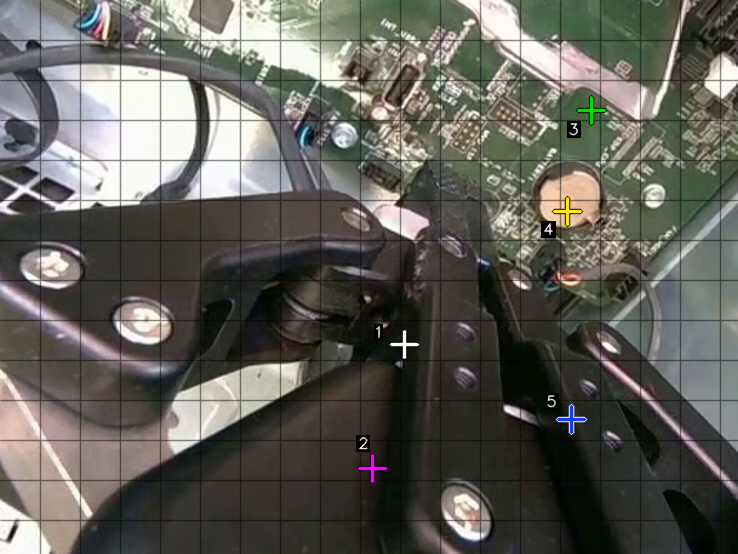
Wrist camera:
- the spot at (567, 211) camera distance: 0.20 m
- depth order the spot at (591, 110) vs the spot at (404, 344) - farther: the spot at (591, 110)
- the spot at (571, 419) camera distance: 0.09 m
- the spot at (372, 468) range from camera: 0.07 m
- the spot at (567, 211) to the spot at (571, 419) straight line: 0.13 m
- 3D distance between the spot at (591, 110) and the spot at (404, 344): 0.13 m
